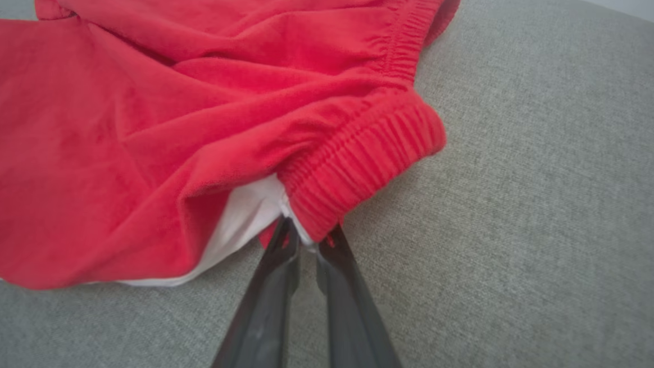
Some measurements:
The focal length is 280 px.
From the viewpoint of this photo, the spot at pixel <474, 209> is 12cm away.
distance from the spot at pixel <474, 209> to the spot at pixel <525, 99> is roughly 8cm
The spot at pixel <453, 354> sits 9cm from the camera.
